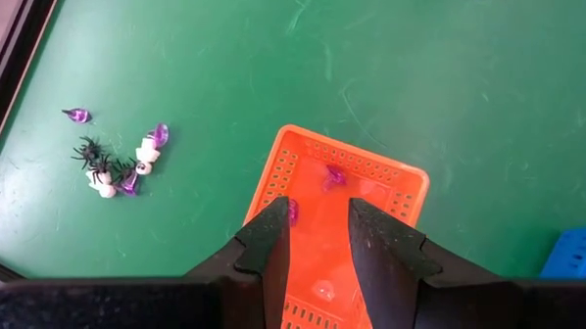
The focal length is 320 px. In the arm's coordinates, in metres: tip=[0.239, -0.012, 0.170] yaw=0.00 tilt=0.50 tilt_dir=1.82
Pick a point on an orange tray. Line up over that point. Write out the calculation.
Orange tray: pixel (366, 167)
Spot straight below the gripper: (329, 204)
Error right in the picture ≈ 0.029 m
Error up in the picture ≈ 0.028 m
Picture right, in the arm's axes = (cos(yaw), sin(yaw)) = (cos(0.00), sin(0.00)) = (1.000, 0.000)
Picture up, in the arm's axes = (-sin(yaw), cos(yaw)) = (0.000, 1.000)
Move = error right · picture right + error up · picture up = 0.029 · (1.000, 0.000) + 0.028 · (0.000, 1.000) = (0.029, 0.028) m
New position = tip + move = (0.239, -0.012) + (0.029, 0.028) = (0.268, 0.016) m
Length of the move = √(0.029² + 0.028²) = 0.040 m
Lined up to begin with (within 0.02 m)? 0.040 ≥ 0.02, so no
